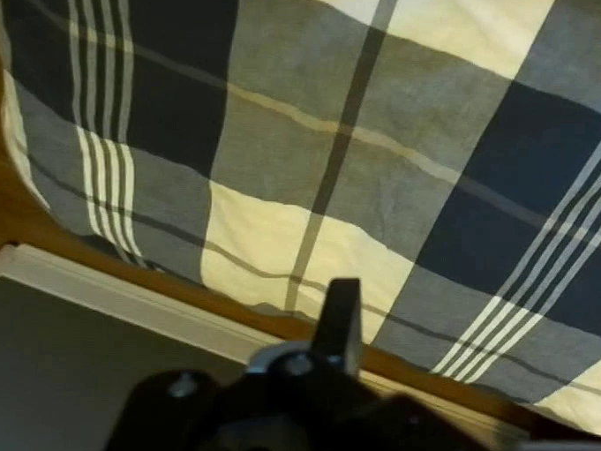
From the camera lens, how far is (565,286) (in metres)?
0.41

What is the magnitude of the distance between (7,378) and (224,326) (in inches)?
19.21

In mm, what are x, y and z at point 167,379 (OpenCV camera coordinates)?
(-21, 26, 112)

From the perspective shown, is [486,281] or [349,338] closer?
[349,338]

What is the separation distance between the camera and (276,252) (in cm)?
49.6

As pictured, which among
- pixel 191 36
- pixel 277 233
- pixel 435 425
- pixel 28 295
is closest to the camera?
pixel 435 425

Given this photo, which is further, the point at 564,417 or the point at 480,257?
the point at 564,417

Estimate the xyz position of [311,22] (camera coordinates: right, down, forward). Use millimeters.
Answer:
(7, -111, 361)

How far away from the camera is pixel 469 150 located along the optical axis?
370 mm

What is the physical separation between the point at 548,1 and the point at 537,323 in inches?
9.04

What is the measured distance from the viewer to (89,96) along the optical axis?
17.90 inches

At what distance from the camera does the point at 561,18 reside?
1.014 feet

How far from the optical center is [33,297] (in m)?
1.71

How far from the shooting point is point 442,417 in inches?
3.62

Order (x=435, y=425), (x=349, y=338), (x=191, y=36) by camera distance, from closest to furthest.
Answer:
(x=435, y=425), (x=349, y=338), (x=191, y=36)

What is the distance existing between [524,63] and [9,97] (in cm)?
36.7

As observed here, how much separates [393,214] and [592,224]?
5.00 inches

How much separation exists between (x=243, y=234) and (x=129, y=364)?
1.25m

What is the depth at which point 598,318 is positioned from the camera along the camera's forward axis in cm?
41.7

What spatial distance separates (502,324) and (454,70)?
0.20m

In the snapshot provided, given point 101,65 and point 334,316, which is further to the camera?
point 101,65

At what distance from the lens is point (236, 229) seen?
1.630 feet

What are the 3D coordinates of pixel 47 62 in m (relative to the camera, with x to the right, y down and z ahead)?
(-0.159, -0.104, 0.451)
